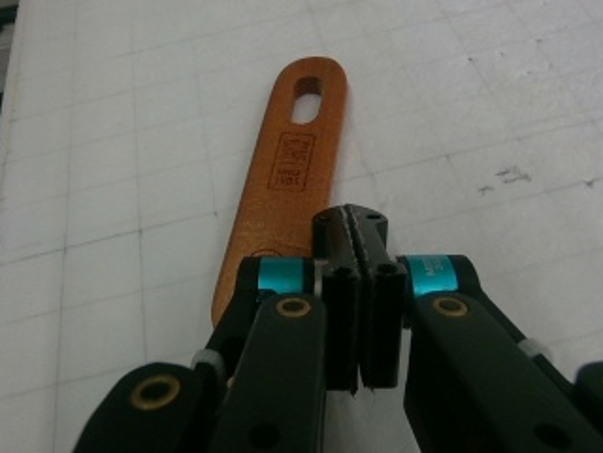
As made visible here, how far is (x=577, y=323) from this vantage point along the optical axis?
99 millimetres

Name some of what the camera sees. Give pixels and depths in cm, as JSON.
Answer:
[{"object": "wooden spatula", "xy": [289, 180], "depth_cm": 12.3}]

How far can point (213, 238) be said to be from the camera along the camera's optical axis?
4.74 inches

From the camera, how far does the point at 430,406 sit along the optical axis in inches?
2.54

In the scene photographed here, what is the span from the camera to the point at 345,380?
7.8 cm

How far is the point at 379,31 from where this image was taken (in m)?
0.149

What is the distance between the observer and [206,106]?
0.143 m

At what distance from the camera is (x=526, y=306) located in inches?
4.03

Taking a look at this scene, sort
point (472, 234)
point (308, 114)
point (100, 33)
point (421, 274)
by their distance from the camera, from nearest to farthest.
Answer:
point (421, 274), point (472, 234), point (308, 114), point (100, 33)

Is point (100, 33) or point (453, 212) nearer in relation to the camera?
point (453, 212)

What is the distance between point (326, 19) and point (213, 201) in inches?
3.29

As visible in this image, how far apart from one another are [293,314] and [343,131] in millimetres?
81

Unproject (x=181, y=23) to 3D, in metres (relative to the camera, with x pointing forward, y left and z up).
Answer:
(0.163, 0.048, 0.081)

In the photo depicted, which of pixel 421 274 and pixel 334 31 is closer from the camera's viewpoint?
pixel 421 274

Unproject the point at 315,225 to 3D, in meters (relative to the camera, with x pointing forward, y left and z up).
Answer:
(0.100, -0.003, 0.000)

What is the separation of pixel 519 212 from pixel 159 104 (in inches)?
4.83

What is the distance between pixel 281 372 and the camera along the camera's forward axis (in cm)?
5.4

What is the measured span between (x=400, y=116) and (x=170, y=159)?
0.252 ft
